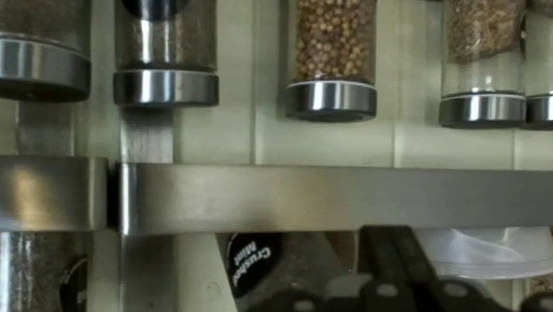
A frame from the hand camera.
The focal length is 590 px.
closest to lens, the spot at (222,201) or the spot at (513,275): the spot at (222,201)
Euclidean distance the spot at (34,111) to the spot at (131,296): 94 mm
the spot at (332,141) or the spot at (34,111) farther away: the spot at (332,141)
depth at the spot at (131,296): 273 mm
